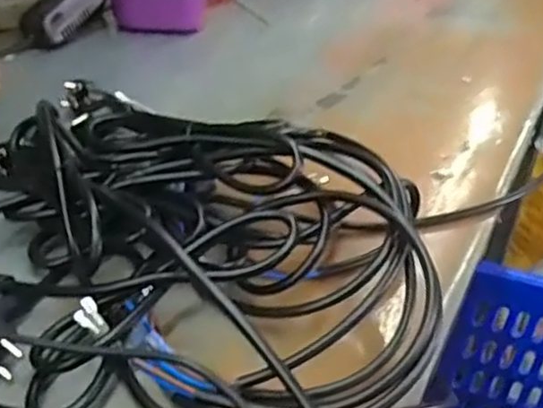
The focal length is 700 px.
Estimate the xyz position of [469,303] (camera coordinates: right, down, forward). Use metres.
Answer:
(0.210, 0.105, 0.732)

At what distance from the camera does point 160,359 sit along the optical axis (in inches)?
18.19

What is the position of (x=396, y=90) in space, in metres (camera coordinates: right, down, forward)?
(0.155, -0.140, 0.877)

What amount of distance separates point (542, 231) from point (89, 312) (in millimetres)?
1602

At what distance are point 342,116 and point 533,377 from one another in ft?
1.179

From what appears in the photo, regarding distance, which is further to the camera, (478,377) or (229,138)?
(478,377)

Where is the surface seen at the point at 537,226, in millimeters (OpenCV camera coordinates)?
(703, 59, 1834)

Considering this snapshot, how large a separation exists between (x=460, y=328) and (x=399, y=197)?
0.285 metres

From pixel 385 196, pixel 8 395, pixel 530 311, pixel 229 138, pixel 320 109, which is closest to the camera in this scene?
pixel 8 395

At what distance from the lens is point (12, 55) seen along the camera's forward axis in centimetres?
88.2

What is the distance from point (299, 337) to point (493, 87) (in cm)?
52.5

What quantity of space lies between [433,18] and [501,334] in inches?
22.24

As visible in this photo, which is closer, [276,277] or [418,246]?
[418,246]

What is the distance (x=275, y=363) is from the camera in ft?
1.361

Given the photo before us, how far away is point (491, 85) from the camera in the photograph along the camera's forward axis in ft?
2.945

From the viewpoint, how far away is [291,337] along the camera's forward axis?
1.651ft

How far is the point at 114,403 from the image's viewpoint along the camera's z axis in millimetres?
434

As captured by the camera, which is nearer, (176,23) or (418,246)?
(418,246)

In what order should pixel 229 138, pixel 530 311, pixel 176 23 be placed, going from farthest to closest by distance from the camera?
pixel 176 23 > pixel 530 311 > pixel 229 138

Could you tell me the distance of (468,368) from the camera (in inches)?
29.74

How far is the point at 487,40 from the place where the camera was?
101.1 cm

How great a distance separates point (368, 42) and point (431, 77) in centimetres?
11.2

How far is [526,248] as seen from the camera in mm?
1852
